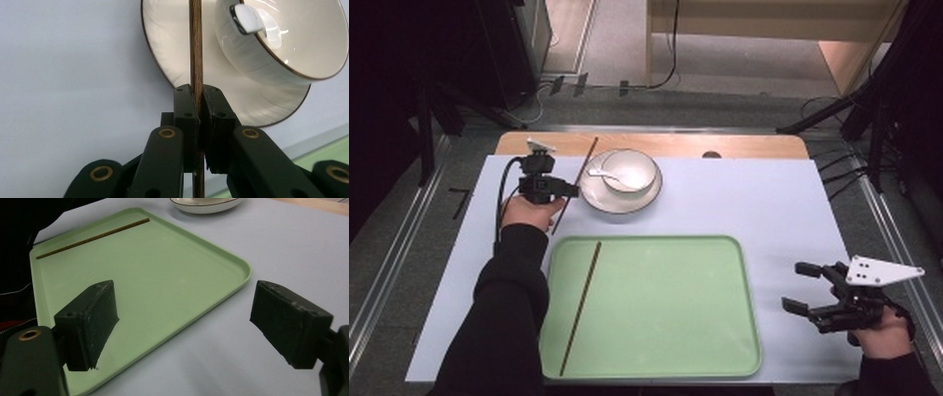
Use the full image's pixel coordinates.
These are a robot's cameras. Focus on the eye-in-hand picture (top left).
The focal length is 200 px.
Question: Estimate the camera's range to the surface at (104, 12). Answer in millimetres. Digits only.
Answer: 176

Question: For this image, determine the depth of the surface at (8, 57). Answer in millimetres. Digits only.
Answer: 145

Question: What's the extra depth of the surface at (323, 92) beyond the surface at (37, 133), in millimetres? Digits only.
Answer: 114

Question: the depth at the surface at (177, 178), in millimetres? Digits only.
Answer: 55

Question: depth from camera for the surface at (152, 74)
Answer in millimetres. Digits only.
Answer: 178

